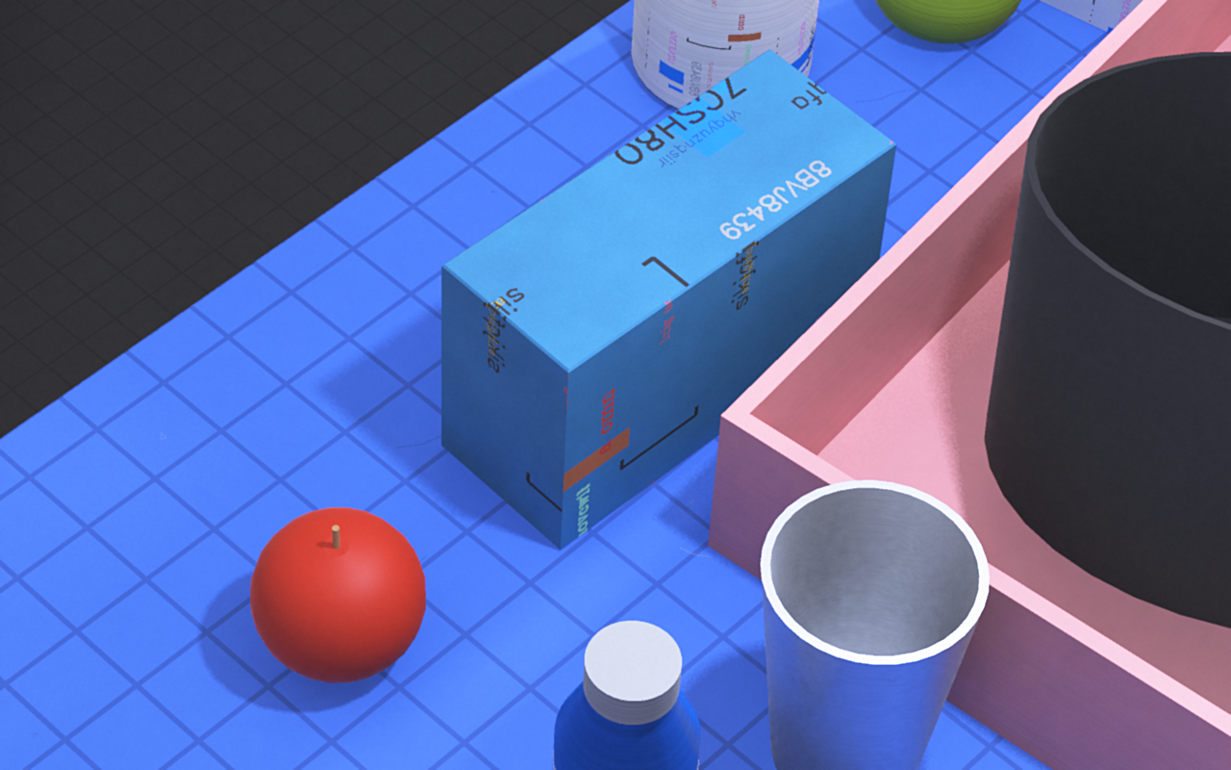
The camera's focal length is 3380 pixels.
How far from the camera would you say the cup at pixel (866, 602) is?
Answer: 1.16 meters
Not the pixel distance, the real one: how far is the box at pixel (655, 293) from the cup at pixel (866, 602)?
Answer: 0.13 meters
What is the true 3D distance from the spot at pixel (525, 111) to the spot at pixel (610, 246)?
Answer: 0.20 meters
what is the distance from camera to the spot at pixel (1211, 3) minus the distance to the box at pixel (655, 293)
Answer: 0.19 meters
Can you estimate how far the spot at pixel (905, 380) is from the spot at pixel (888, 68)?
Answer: 0.17 meters
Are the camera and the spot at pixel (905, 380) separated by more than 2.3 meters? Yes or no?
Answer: no
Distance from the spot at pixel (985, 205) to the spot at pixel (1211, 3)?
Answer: 0.17 meters
